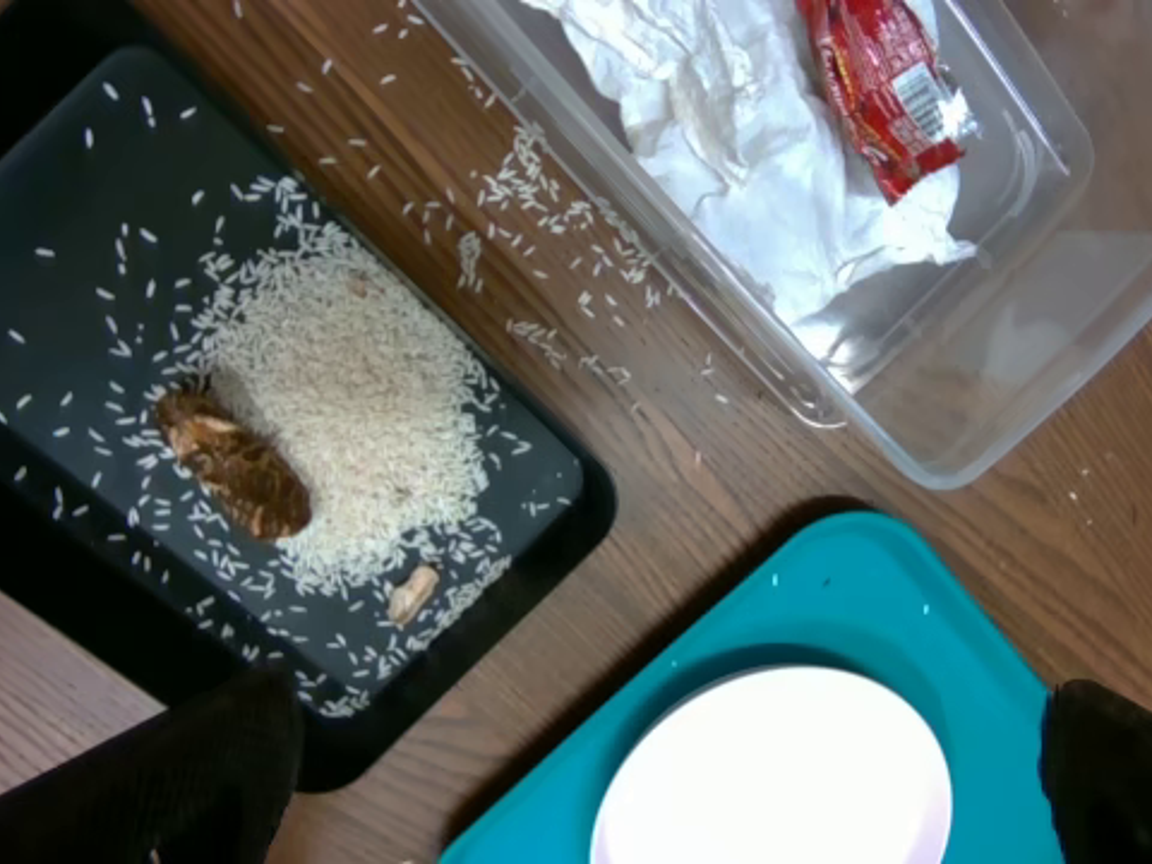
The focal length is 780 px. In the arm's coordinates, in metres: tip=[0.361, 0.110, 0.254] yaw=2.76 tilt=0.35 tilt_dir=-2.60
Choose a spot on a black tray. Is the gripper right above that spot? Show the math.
Black tray: pixel (25, 193)
Going straight down, the gripper lands at: (550, 412)
Offset right in the picture: about -0.189 m
Offset up in the picture: about 0.085 m
Picture right, in the arm's axes = (cos(yaw), sin(yaw)) = (cos(2.76), sin(2.76)) = (-0.928, 0.372)
Picture up, in the arm's axes = (-sin(yaw), cos(yaw)) = (-0.372, -0.928)
Move = offset right * picture right + offset up * picture up = -0.189 * (-0.928, 0.372) + 0.085 * (-0.372, -0.928) = (0.144, -0.149) m
New position = tip + move = (0.361, 0.110) + (0.144, -0.149) = (0.505, -0.039) m
Length of the move = sqrt(0.144^2 + (-0.149)^2) = 0.207 m
Lined up (within 0.02 m)? 0.207 >= 0.02, so no
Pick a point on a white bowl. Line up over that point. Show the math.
White bowl: pixel (786, 771)
Going straight down, the gripper lands at: (550, 412)
Offset right in the picture: about 0.113 m
Offset up in the picture: about -0.186 m
Picture right, in the arm's axes = (cos(yaw), sin(yaw)) = (cos(2.76), sin(2.76)) = (-0.928, 0.372)
Picture up, in the arm's axes = (-sin(yaw), cos(yaw)) = (-0.372, -0.928)
Move = offset right * picture right + offset up * picture up = 0.113 * (-0.928, 0.372) + (-0.186) * (-0.372, -0.928) = (-0.036, 0.215) m
New position = tip + move = (0.361, 0.110) + (-0.036, 0.215) = (0.325, 0.325) m
Length of the move = sqrt((-0.036)^2 + 0.215^2) = 0.218 m
Lined up before the move (within 0.02 m)? 0.218 >= 0.02, so no
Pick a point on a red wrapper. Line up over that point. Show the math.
Red wrapper: pixel (894, 94)
Going straight down, the gripper lands at: (550, 412)
Offset right in the picture: about 0.137 m
Offset up in the picture: about 0.131 m
Picture right, in the arm's axes = (cos(yaw), sin(yaw)) = (cos(2.76), sin(2.76)) = (-0.928, 0.372)
Picture up, in the arm's axes = (-sin(yaw), cos(yaw)) = (-0.372, -0.928)
Move = offset right * picture right + offset up * picture up = 0.137 * (-0.928, 0.372) + 0.131 * (-0.372, -0.928) = (-0.176, -0.071) m
New position = tip + move = (0.361, 0.110) + (-0.176, -0.071) = (0.185, 0.039) m
Length of the move = sqrt((-0.176)^2 + (-0.071)^2) = 0.190 m
Lined up before the move (within 0.02 m)? 0.190 >= 0.02, so no
